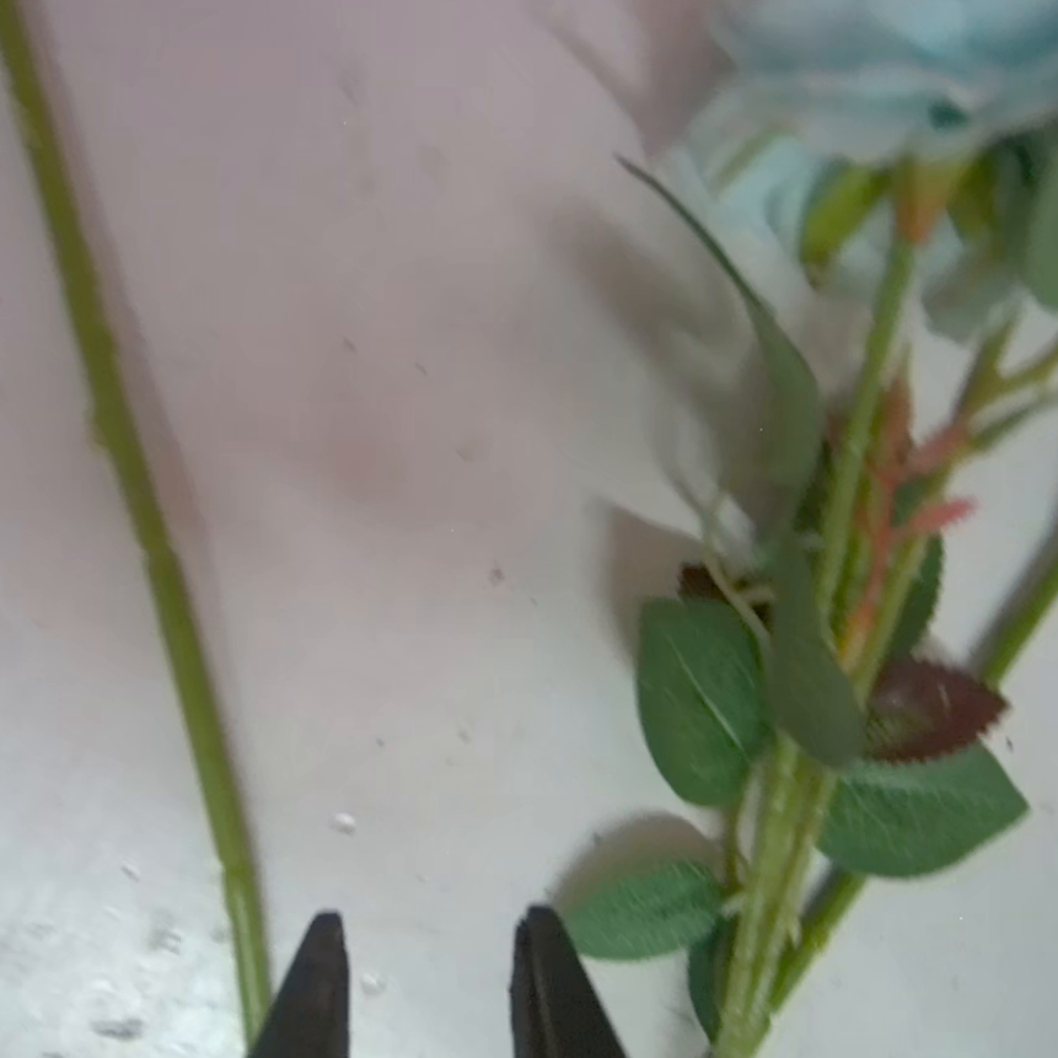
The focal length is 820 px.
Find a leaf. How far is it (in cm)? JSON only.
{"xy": [698, 650], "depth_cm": 14.3}
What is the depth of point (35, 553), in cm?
12.8
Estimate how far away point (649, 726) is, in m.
0.14
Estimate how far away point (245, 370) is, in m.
0.13
